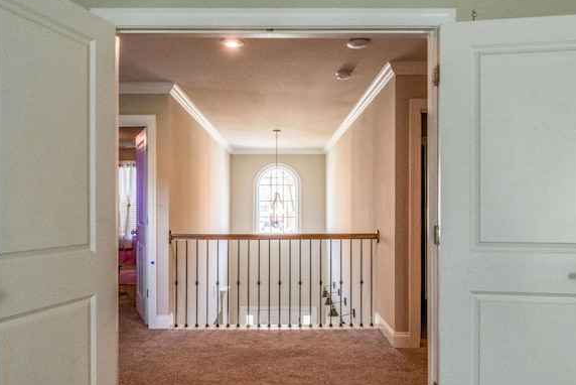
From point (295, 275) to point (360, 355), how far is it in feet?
20.0

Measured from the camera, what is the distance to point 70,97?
147 centimetres

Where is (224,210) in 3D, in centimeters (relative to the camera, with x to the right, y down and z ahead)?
(-142, 39, 802)

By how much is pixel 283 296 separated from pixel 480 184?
7811 millimetres

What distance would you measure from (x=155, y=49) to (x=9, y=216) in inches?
81.6

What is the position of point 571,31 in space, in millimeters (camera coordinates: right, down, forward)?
(1187, -672, 1551)

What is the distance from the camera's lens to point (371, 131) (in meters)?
4.24

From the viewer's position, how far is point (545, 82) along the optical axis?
1554 mm

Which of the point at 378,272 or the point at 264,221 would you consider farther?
the point at 264,221

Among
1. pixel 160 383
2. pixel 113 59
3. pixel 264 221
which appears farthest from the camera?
pixel 264 221

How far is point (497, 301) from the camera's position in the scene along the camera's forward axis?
1.58 meters

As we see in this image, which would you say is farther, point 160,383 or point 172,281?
point 172,281

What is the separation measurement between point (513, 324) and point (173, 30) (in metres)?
2.03

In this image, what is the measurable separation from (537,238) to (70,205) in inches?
76.5

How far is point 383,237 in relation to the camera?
12.1 ft

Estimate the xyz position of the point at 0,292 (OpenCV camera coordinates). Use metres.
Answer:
(-1.00, 0.35, 1.24)

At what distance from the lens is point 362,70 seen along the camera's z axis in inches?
136

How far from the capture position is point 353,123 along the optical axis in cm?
525

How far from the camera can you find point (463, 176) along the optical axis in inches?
62.7

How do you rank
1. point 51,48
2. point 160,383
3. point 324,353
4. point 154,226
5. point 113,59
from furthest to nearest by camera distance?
1. point 154,226
2. point 324,353
3. point 160,383
4. point 113,59
5. point 51,48

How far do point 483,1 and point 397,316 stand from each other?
2579 mm

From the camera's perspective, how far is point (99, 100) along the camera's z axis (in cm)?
158

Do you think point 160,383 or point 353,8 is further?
point 160,383
